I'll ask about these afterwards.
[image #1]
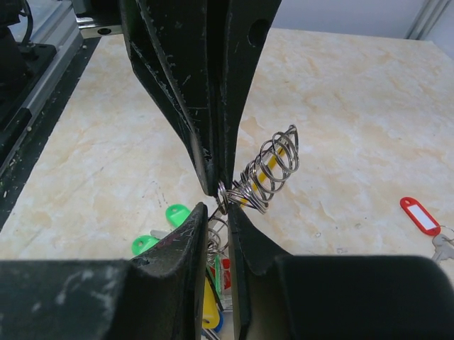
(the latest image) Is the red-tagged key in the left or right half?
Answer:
right
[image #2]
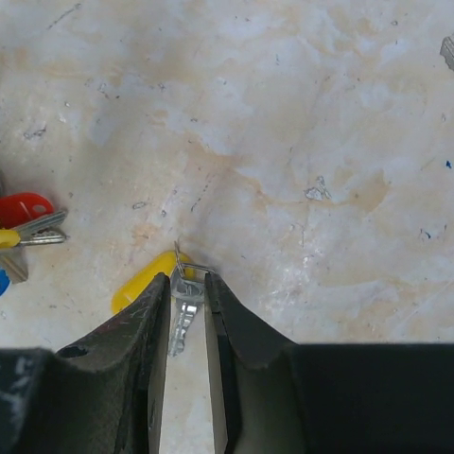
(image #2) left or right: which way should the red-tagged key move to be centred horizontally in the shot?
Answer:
right
